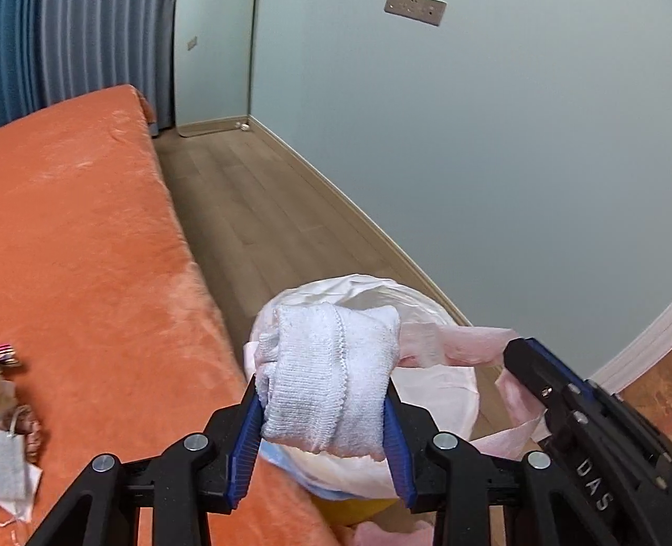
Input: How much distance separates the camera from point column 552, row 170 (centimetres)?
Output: 67.3
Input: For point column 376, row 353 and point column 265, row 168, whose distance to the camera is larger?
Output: point column 265, row 168
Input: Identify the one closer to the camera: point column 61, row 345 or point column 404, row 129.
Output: point column 61, row 345
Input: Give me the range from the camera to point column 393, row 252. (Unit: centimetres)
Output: 125.0
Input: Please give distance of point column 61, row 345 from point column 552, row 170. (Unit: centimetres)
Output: 103.9
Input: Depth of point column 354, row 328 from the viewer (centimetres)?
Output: 11.3
